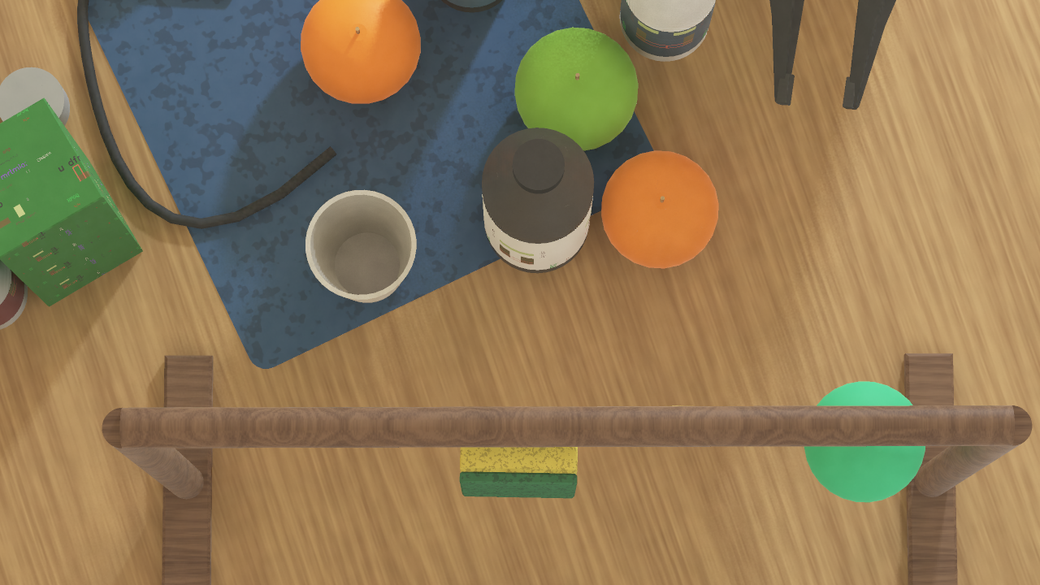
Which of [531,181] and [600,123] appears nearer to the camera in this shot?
[531,181]

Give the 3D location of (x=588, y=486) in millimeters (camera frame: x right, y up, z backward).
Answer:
(43, -122, -2152)

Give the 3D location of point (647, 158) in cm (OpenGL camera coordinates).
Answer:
(7.9, 8.3, -212.4)

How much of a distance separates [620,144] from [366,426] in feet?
1.491

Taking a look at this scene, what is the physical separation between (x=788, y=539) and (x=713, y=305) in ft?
0.508

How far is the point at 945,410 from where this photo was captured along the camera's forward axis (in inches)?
70.34

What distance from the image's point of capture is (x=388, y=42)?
2.124 metres

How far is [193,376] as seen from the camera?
2.150m

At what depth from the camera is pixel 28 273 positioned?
204.1 cm

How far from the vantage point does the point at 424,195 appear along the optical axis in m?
2.177

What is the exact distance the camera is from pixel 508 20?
2192mm

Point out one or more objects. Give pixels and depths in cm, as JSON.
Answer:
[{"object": "sponge", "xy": [518, 471], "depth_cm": 180.4}]

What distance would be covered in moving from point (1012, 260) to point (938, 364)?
8.5 cm

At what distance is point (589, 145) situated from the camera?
2.137m

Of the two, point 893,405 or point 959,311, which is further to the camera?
point 959,311

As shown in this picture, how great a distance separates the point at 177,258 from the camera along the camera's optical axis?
7.126 ft

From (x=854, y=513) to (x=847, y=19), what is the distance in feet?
1.038

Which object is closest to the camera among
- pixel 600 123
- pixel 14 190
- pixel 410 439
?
pixel 410 439
